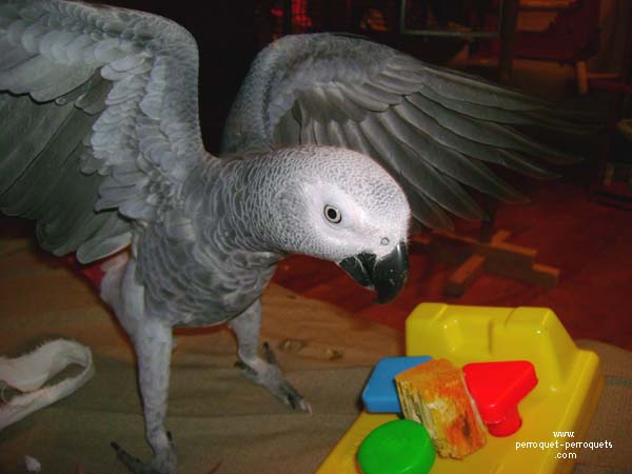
Distance, the blue plastic block at pixel (386, 383) to the wooden block at pixel (441, 407)?

The distance is about 4.9 centimeters.

